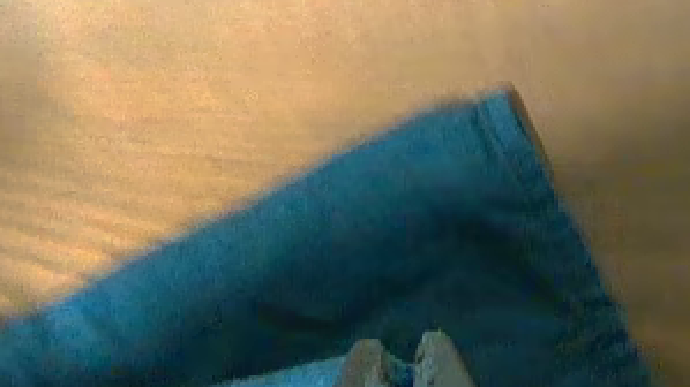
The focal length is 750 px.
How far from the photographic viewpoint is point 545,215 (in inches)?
11.38

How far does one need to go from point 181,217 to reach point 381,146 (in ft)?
0.37

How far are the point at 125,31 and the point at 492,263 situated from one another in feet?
0.82

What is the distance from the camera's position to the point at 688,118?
27.7 cm

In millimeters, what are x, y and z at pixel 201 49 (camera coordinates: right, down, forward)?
(-74, -76, 394)

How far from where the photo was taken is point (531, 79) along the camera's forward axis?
30.9cm

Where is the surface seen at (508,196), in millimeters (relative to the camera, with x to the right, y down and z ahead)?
(65, 1, 295)

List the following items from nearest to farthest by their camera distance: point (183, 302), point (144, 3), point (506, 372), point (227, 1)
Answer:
point (506, 372)
point (183, 302)
point (227, 1)
point (144, 3)

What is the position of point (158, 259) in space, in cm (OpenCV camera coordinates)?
(-8.8, 3.0, 36.8)

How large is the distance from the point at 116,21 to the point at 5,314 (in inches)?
6.59

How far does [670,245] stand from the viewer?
272 mm

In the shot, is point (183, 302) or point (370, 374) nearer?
point (370, 374)

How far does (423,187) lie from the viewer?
310mm

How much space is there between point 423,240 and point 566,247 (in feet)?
0.19

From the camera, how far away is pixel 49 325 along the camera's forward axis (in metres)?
0.39

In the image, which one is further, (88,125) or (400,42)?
(88,125)

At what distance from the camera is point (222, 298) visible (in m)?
0.34

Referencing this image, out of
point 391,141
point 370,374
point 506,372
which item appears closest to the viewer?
point 370,374

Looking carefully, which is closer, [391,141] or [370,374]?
[370,374]

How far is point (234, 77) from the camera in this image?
1.247 feet

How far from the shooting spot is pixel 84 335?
1.226 ft

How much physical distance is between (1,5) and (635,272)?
0.41 metres

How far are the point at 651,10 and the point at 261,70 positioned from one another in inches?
7.30
